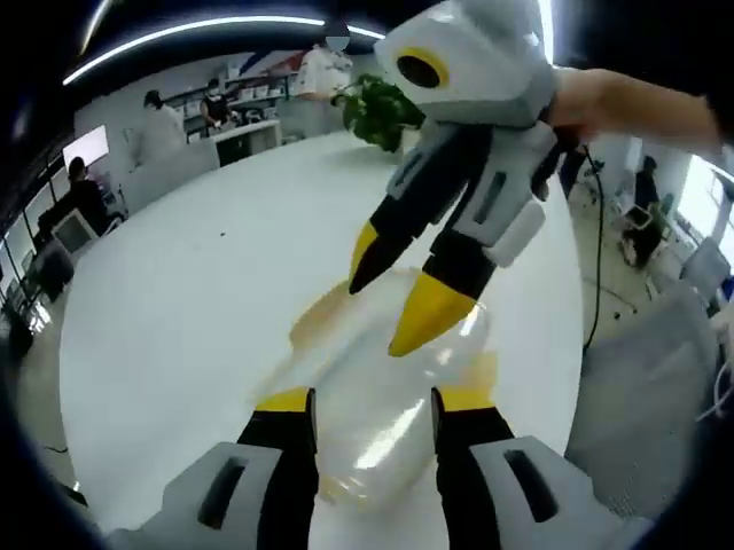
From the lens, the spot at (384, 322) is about 25 centimetres away.
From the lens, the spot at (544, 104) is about 7 centimetres away.
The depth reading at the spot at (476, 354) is 22 centimetres.
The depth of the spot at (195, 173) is 76 centimetres.
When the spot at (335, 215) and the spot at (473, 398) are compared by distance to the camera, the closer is the spot at (473, 398).
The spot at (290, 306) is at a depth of 27 centimetres.
